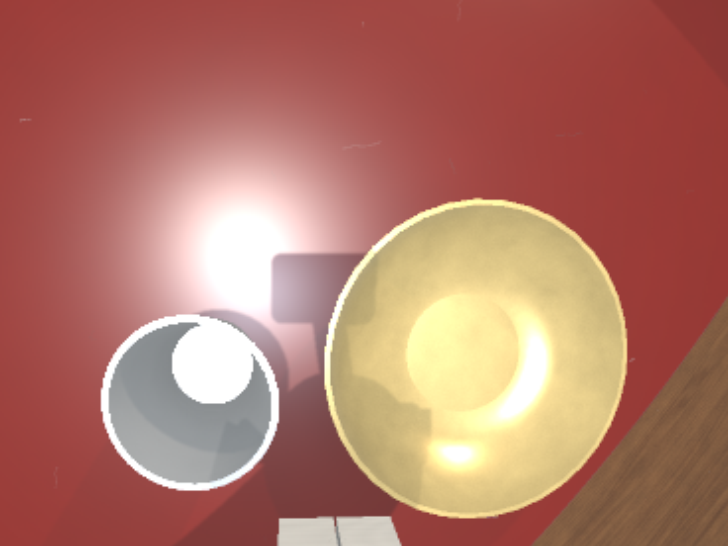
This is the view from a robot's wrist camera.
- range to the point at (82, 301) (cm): 35.2
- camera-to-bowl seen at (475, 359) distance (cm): 38.3
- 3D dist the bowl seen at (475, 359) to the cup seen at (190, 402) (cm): 17.4
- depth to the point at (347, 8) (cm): 37.2
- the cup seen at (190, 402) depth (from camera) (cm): 35.1
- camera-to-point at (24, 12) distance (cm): 34.2
